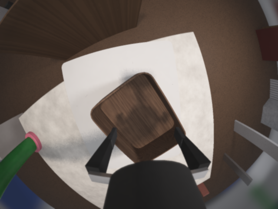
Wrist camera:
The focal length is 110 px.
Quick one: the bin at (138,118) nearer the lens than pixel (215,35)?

yes

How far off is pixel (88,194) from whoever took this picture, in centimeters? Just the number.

38.3

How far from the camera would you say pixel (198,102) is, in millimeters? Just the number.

297

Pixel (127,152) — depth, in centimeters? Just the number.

24.5

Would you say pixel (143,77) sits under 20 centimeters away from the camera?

no

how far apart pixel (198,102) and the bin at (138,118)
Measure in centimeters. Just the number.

18.9

